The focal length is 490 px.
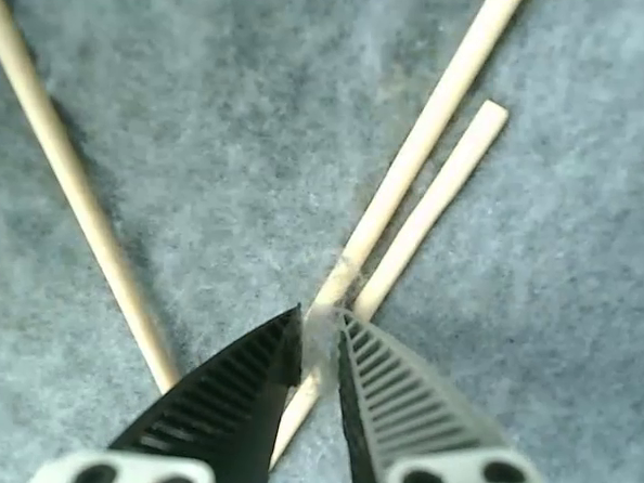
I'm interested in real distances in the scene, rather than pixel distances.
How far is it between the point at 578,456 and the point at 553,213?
0.251 feet

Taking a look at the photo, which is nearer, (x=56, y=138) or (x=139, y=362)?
(x=56, y=138)

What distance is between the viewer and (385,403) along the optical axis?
0.09 metres

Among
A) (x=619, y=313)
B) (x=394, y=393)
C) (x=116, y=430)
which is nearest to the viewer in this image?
(x=394, y=393)

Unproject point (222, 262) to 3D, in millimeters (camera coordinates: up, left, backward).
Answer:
(-5, 25, -121)

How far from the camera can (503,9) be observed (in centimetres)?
9.4

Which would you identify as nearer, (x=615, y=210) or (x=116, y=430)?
(x=615, y=210)

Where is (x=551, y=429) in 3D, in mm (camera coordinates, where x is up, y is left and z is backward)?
(-52, -64, -137)

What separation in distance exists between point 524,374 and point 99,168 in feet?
0.39

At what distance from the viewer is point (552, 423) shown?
136 mm

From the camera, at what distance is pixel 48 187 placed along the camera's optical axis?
11.4 centimetres

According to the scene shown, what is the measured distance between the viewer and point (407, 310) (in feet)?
0.41

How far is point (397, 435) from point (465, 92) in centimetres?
6.9

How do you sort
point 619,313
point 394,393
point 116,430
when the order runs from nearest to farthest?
point 394,393 < point 619,313 < point 116,430

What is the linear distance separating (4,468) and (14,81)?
124mm

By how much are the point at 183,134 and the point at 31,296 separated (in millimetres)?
62

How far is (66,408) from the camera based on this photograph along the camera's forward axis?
14.3cm

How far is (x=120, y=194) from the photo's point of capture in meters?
0.11

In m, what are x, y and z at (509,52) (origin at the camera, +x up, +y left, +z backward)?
(0.038, -0.037, -0.098)

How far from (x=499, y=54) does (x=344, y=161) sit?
0.04m

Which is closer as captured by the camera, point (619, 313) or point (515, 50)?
point (515, 50)

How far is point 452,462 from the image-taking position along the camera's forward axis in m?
0.07

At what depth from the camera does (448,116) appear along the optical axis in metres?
0.10
